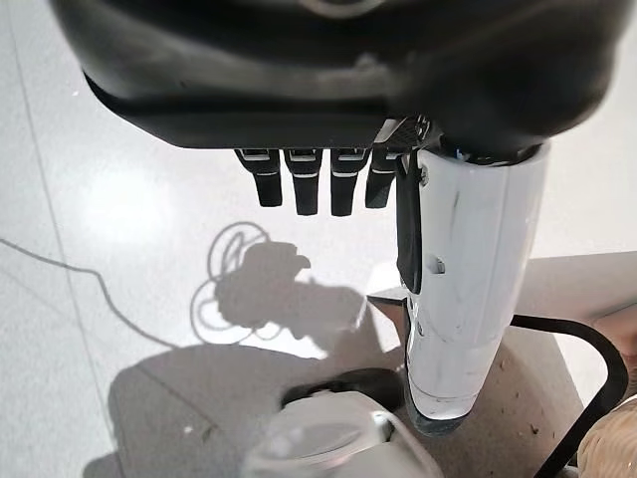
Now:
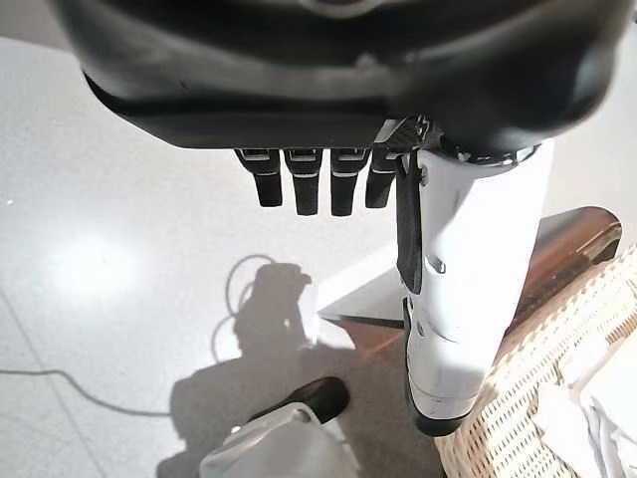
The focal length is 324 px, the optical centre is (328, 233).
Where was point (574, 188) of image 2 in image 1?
out of view
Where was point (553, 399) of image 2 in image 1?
out of view
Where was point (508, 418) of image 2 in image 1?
out of view
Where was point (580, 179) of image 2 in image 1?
out of view
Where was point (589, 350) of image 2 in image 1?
out of view
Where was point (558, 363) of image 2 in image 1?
out of view
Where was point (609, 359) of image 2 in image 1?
out of view
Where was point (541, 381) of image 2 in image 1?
out of view
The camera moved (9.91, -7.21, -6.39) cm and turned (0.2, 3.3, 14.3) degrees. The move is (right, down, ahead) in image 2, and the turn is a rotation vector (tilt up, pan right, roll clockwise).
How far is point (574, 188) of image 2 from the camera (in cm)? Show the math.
In image 1: out of view, so can't triangulate
Estimated depth ≈ 63.1 cm
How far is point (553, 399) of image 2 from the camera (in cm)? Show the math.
In image 1: out of view, so can't triangulate
Estimated depth ≈ 28.6 cm
